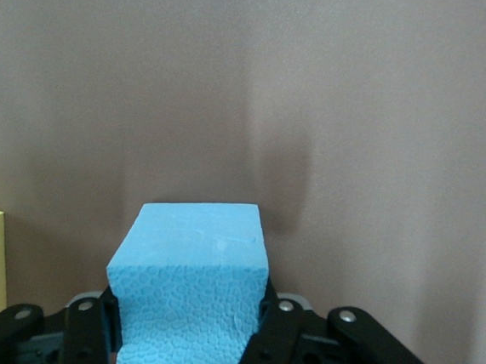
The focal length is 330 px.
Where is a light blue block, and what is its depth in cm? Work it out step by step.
Position in the image: (188, 270)
Edges: (110, 283), (265, 283)
Apparent size = 265 - 110 = 155 px
True size ≈ 5.6 cm
Depth = focal length * true size / apparent size = 330 * 5.6 / 155 = 11.9 cm
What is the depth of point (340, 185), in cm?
16.7
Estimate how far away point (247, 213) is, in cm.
16.1
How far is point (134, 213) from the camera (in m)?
0.177
